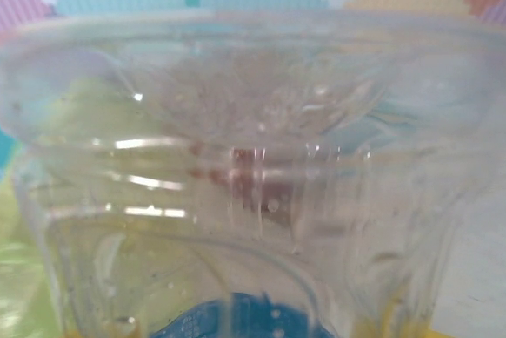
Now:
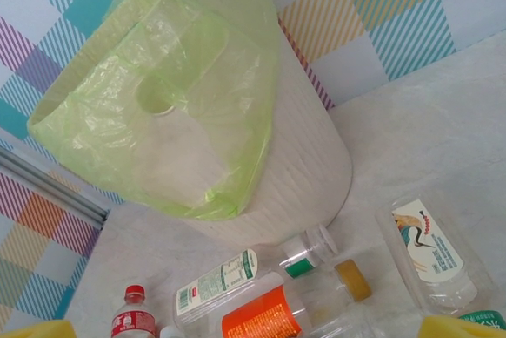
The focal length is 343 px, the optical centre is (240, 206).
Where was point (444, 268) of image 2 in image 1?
out of view
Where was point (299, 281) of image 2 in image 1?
out of view
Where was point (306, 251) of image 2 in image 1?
out of view
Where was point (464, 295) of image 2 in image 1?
out of view
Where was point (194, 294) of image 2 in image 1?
out of view
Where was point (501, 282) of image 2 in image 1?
out of view
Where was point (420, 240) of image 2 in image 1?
out of view
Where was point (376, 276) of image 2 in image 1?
out of view
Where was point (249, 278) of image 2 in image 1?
out of view
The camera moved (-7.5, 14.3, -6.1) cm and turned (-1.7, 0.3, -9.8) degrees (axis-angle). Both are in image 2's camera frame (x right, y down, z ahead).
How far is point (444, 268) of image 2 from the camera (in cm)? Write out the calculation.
Same point in image 1: out of view, so can't triangulate
Depth ≈ 25.5 cm
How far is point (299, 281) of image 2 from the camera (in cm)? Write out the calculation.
Same point in image 1: out of view, so can't triangulate
Depth ≈ 36.5 cm
